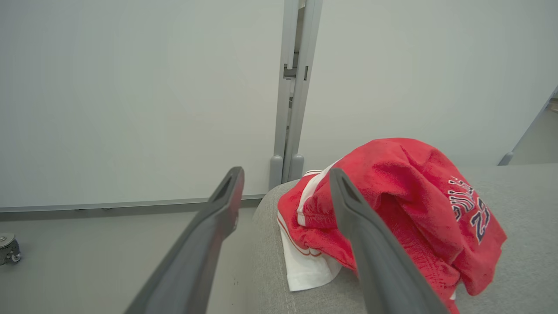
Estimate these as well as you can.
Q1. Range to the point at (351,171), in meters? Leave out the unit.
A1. 0.193

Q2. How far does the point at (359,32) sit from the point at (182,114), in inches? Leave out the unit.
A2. 19.1

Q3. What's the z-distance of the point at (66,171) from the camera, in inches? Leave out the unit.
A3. 22.0

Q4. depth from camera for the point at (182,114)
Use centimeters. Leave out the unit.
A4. 54.3

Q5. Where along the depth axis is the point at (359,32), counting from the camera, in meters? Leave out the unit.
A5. 0.516

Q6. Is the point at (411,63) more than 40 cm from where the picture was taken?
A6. Yep.

